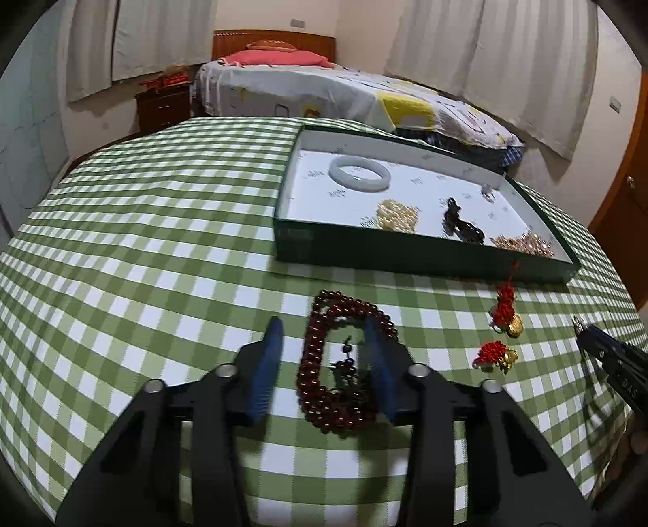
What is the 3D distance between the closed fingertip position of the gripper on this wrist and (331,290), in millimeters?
29

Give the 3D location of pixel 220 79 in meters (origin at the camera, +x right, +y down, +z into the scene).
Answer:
(-0.654, -1.140, 1.159)

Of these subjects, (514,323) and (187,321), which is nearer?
(187,321)

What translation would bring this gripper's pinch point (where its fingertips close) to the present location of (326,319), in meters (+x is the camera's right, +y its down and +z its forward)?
(0.001, -0.003, 0.004)

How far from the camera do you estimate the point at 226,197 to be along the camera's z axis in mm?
212

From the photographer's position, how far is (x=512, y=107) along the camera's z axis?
3.378 ft

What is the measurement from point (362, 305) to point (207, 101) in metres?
1.959

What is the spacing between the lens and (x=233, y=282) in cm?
14.9

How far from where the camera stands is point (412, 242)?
14.8 centimetres

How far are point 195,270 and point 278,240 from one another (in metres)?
0.060

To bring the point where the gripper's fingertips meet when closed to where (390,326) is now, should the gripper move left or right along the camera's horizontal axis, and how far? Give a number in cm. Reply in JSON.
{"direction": "right", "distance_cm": 3.8}

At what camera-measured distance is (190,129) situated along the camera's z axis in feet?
1.150

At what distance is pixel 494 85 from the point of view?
1063 mm

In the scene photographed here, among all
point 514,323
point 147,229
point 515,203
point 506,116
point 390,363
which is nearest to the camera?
point 390,363

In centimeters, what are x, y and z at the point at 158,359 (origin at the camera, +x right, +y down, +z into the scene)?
(-8.9, 5.2, 10.5)

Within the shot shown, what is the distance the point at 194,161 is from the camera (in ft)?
0.851

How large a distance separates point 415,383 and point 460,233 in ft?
0.634

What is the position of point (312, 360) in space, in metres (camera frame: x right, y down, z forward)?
(-0.006, 0.049, 0.118)

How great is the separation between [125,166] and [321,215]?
0.989 feet

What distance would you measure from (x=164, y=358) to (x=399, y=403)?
0.382ft

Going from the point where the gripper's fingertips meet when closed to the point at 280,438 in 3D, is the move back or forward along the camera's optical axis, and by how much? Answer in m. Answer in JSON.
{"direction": "back", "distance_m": 0.040}

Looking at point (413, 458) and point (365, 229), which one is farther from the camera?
point (365, 229)

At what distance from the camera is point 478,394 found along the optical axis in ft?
0.201

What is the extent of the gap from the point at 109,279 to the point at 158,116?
2.037 m

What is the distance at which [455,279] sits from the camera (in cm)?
17.5

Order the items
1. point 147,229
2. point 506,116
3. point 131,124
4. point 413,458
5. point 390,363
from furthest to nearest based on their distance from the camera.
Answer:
point 131,124 → point 506,116 → point 147,229 → point 390,363 → point 413,458

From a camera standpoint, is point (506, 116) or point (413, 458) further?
point (506, 116)
